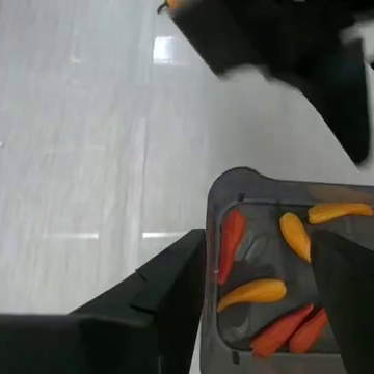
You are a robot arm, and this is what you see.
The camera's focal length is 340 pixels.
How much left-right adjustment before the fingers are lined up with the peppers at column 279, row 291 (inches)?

From here, 1.2 in right.

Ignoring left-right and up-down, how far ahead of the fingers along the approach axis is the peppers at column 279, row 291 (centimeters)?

About 12.2 cm.

